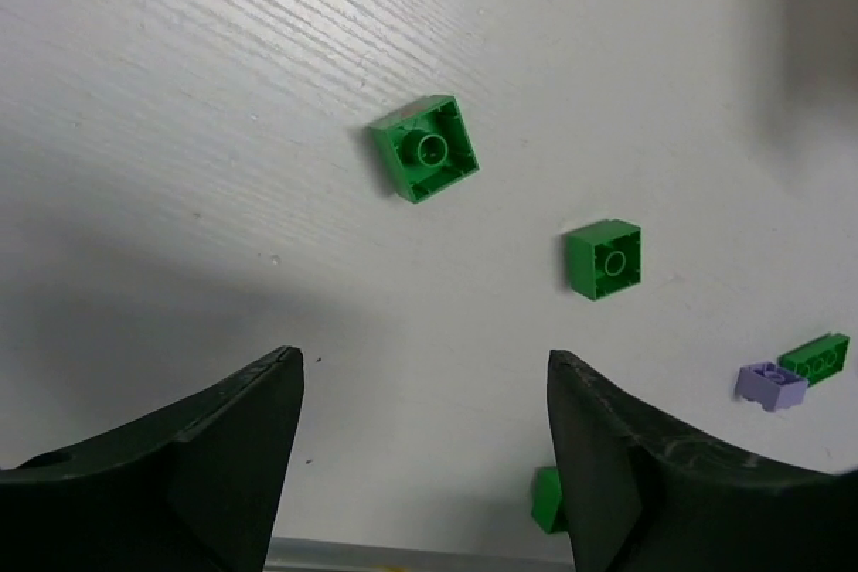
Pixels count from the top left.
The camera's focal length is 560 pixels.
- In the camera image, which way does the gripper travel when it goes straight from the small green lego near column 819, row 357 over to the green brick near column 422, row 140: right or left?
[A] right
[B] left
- [B] left
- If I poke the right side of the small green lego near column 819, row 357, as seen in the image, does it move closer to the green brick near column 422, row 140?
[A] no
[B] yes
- [B] yes
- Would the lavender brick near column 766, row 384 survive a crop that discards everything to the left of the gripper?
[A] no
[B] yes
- [B] yes
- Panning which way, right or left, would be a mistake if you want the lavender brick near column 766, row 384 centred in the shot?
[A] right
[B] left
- [B] left
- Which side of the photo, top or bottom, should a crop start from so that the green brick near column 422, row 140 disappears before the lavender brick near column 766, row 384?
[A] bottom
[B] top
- [B] top
